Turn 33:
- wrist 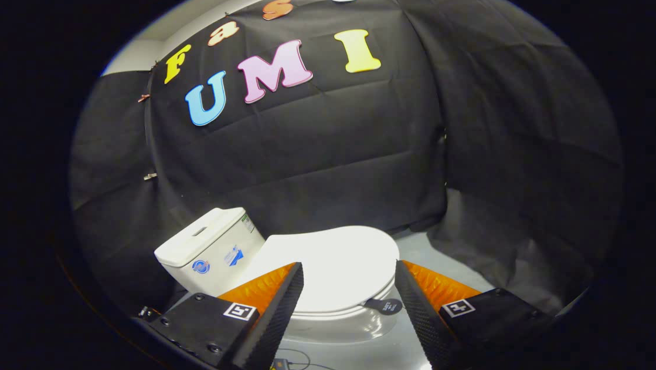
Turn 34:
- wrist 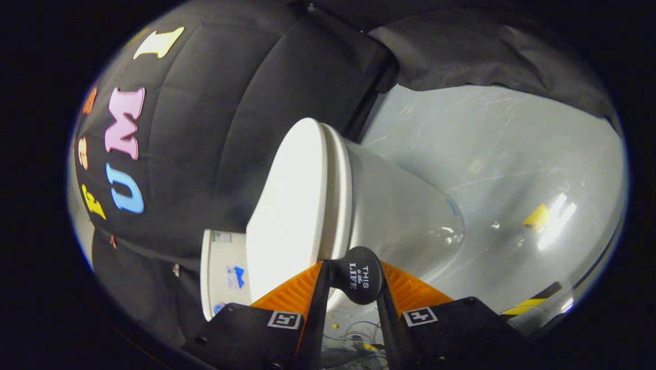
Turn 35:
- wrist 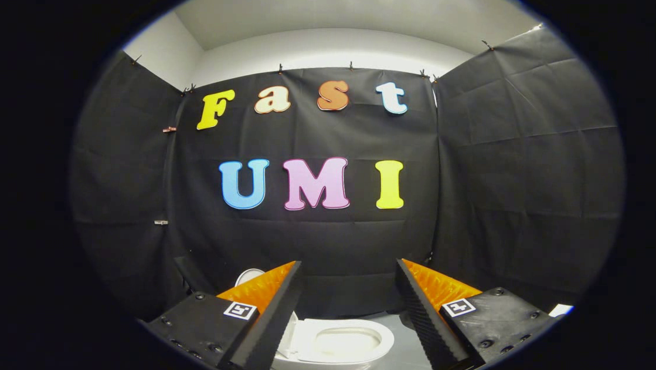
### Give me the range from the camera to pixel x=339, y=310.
1043mm.

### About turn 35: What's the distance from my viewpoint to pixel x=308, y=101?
1052mm.

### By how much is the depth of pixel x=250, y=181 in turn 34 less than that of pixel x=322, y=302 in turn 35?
147mm.

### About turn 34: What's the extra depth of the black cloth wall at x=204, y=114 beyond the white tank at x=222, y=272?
177mm.

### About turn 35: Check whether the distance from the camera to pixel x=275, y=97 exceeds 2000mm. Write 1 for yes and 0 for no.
0

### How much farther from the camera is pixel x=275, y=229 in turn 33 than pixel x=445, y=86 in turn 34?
634mm.

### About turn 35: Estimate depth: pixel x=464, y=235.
829mm.

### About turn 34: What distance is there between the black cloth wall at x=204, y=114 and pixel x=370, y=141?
742mm.

